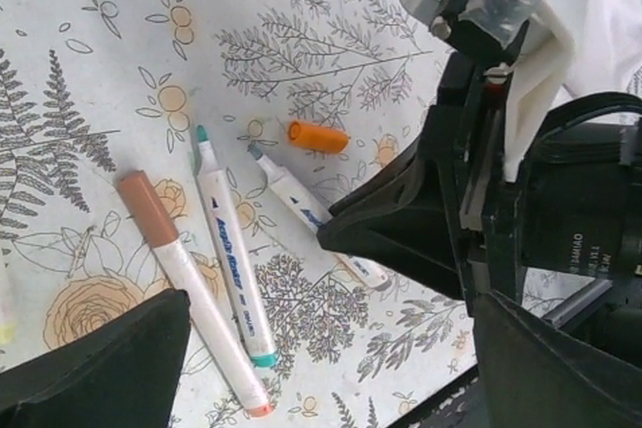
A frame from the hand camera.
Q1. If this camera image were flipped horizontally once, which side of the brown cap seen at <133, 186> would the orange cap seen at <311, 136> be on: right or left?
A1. left

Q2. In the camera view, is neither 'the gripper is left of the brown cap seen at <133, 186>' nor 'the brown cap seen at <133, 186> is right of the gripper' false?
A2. no

